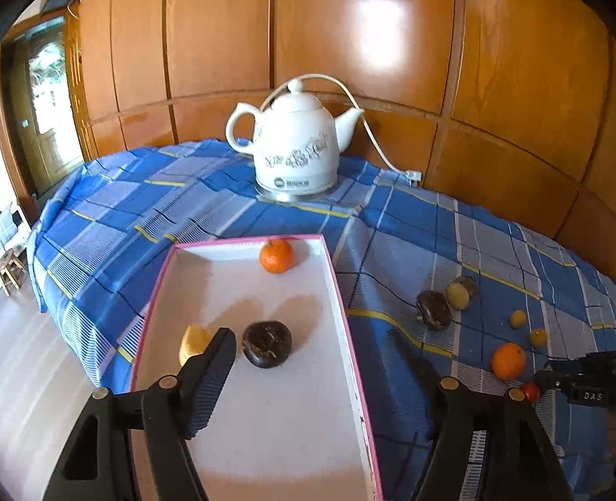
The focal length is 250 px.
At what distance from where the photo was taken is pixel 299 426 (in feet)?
0.544

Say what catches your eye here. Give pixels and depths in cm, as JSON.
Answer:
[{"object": "white electric kettle", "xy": [295, 151], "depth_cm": 36.4}, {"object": "dark round fruit", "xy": [266, 342], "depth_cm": 19.8}]

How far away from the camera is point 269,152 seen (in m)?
0.375

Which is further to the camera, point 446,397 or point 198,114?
point 198,114

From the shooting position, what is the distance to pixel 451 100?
0.376m

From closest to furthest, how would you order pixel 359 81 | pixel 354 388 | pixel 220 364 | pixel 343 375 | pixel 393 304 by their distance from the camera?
1. pixel 220 364
2. pixel 354 388
3. pixel 343 375
4. pixel 393 304
5. pixel 359 81

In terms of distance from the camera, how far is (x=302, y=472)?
0.443ft

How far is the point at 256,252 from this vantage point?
0.304 meters

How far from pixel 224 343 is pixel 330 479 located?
0.145 meters

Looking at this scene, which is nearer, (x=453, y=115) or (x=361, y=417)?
(x=361, y=417)

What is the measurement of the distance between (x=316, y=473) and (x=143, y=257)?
12.36 inches

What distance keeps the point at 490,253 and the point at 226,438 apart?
0.445 meters

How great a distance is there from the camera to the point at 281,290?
273 millimetres

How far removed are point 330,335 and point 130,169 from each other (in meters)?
0.720

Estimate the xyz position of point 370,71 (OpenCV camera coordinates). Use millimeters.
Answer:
(126, -365, 407)

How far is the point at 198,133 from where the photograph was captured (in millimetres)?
670

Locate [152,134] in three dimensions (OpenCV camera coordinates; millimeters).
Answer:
(-572, -437, 731)

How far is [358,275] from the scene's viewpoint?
27.5cm
